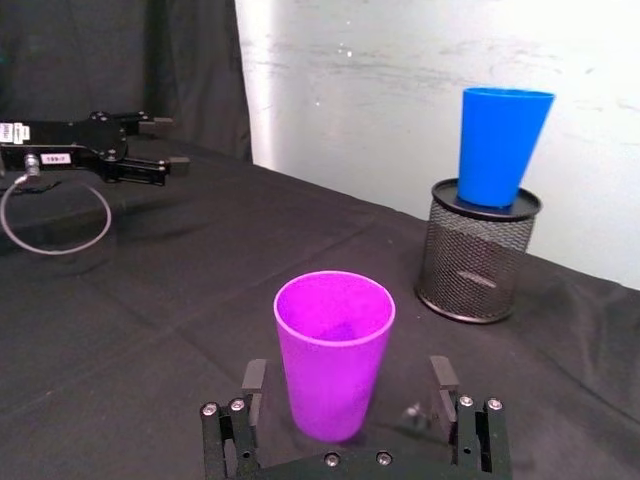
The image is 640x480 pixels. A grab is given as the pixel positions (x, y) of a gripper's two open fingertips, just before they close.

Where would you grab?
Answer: [[257, 338], [408, 350]]

